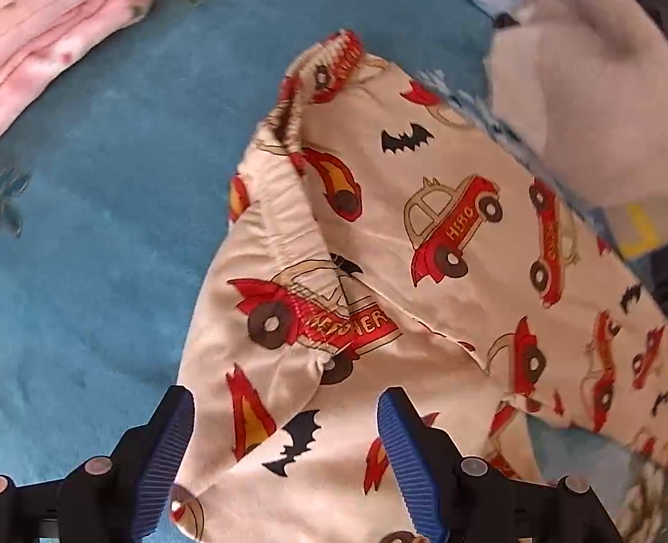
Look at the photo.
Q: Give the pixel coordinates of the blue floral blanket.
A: 81,243
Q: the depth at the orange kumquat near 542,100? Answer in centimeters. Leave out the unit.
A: not in view
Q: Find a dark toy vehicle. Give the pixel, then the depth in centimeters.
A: not in view
